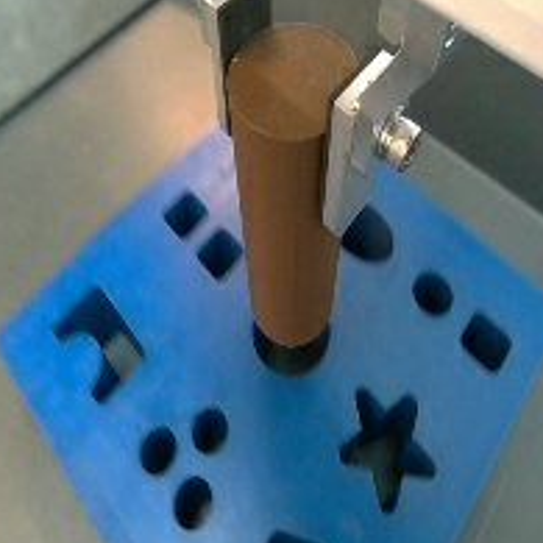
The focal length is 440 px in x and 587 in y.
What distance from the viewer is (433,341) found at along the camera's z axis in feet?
0.79

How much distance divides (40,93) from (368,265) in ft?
1.10

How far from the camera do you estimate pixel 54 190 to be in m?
0.35

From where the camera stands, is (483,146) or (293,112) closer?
(293,112)

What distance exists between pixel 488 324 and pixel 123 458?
0.20 m

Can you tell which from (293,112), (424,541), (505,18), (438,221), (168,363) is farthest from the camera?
(438,221)

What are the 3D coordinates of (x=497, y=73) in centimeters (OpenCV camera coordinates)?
(16.5, -10.9, 31.2)

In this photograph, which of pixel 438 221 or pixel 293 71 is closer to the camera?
pixel 293 71

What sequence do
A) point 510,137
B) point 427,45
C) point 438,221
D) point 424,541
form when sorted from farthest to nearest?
point 510,137, point 438,221, point 424,541, point 427,45

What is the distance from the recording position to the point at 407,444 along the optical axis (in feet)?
0.75

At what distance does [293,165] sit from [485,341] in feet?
0.61

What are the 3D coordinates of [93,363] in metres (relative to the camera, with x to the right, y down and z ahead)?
(-0.098, 0.038, 0.238)

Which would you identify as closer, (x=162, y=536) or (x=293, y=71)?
(x=293, y=71)

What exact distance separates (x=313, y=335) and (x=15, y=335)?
17.4 cm

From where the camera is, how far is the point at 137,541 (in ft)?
0.67

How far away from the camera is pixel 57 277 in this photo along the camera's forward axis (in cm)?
26.1

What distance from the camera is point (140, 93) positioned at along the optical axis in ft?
1.31

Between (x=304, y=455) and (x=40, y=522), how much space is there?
16.1 cm

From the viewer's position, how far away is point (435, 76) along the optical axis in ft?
1.13

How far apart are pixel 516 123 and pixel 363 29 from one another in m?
0.14

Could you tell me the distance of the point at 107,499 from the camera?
8.28 inches

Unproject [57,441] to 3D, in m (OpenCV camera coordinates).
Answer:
(-0.109, 0.065, 0.222)

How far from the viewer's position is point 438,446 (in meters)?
0.22
